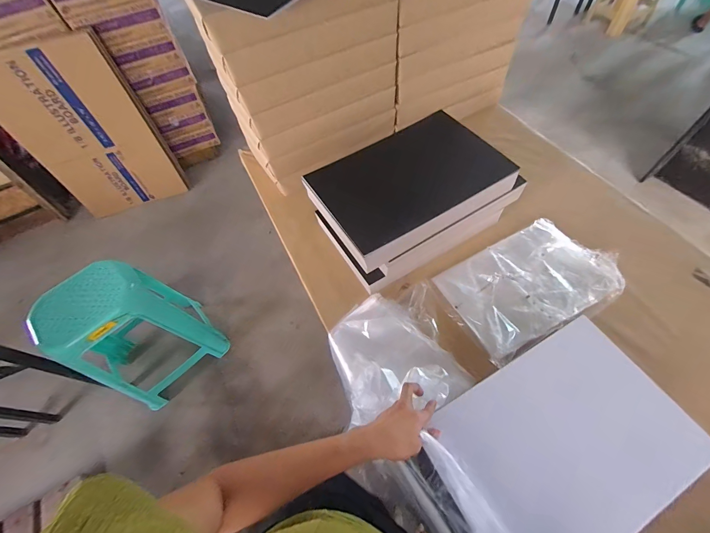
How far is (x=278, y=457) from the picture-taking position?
411 mm

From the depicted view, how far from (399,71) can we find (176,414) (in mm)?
1792

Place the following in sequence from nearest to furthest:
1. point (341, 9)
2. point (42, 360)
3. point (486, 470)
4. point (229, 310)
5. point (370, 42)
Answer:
point (486, 470)
point (341, 9)
point (370, 42)
point (42, 360)
point (229, 310)

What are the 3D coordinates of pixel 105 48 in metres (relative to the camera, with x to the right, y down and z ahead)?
(-1.465, -1.280, 1.846)

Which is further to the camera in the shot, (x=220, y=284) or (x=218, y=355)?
(x=220, y=284)

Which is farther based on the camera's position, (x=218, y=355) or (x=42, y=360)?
(x=218, y=355)

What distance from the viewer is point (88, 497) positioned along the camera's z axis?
0.199 meters

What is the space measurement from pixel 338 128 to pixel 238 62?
0.315m

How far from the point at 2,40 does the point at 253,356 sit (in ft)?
6.519

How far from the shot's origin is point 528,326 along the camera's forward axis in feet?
2.137

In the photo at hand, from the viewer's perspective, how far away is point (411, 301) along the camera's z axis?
2.332 feet

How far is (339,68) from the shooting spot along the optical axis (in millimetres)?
753

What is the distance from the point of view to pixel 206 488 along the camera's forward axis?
349mm

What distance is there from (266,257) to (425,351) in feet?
5.459

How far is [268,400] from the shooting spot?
5.370 feet

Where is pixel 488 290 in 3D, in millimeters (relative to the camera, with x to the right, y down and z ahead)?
(297, 54, 699)

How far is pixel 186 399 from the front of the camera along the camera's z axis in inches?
64.78

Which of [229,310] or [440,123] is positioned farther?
[229,310]

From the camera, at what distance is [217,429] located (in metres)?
1.576

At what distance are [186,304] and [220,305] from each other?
202 mm

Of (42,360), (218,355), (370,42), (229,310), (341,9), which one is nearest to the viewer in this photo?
(341,9)

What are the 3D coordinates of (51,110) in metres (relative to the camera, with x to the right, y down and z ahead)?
(-1.915, -0.983, 1.981)

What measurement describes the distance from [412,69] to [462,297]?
625 mm
